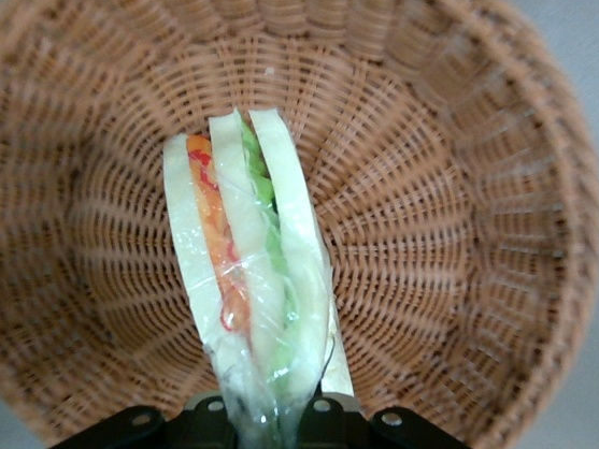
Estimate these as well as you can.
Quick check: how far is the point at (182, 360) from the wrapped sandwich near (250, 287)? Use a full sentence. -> The distance from the point at (182, 360) to the wrapped sandwich near (250, 287) is 13.0 cm.
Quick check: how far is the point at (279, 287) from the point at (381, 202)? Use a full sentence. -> The distance from the point at (279, 287) to the point at (381, 202) is 9.2 cm.
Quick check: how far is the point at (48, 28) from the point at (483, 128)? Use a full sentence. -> The distance from the point at (48, 28) to the point at (483, 128) is 18.3 cm.
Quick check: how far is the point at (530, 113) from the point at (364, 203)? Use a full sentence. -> The distance from the point at (530, 113) to the point at (364, 203) is 8.3 cm.
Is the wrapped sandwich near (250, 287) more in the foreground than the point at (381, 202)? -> Yes.
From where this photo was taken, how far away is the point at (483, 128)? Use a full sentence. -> The estimated depth of the point at (483, 128) from the camera is 18.1 cm.
